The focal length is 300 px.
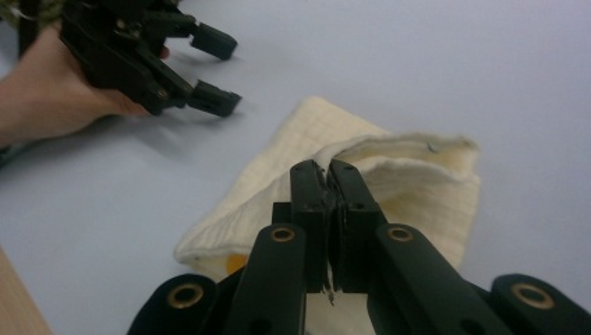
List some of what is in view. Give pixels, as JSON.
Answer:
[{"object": "cloth", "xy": [418, 189]}]

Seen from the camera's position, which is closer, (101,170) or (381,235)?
(381,235)

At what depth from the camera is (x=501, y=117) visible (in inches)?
9.18

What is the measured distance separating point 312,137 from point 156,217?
0.134 metres

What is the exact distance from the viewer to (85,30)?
8.42 inches

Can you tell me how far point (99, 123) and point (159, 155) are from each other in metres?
0.081

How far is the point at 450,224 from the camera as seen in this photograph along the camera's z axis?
7.42 inches

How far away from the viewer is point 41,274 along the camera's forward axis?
0.217 metres

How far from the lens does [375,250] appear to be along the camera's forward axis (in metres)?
0.071

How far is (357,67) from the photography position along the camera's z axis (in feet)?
0.931

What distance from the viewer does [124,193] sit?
9.60 inches

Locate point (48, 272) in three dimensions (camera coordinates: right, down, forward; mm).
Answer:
(-178, 76, 217)

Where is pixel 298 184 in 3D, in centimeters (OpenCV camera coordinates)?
(0.1, 0.5, 9.2)

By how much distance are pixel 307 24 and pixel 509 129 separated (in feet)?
0.721

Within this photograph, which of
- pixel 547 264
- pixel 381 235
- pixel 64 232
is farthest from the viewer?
pixel 64 232

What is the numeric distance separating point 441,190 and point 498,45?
6.72 inches

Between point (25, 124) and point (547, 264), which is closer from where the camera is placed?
point (547, 264)

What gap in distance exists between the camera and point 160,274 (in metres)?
0.206
